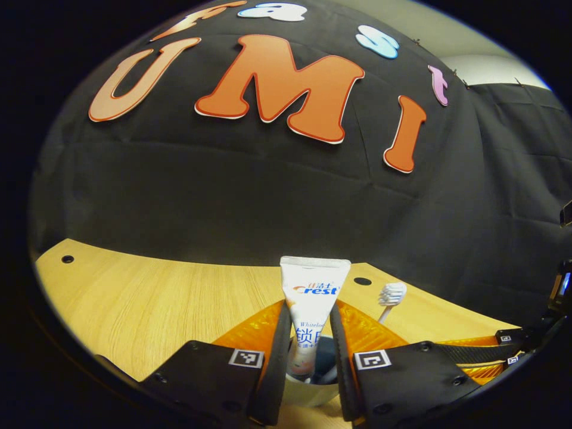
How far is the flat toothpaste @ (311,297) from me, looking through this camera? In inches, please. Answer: 4.7 inches
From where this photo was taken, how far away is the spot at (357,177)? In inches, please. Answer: 20.1 inches
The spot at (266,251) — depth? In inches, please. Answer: 20.4 inches
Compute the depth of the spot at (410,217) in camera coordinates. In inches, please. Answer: 24.0 inches
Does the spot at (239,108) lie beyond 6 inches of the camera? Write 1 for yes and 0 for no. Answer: 1
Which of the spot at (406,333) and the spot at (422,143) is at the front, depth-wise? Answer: The spot at (406,333)
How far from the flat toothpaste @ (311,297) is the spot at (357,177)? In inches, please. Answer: 18.6 inches
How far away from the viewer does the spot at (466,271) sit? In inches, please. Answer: 20.9 inches
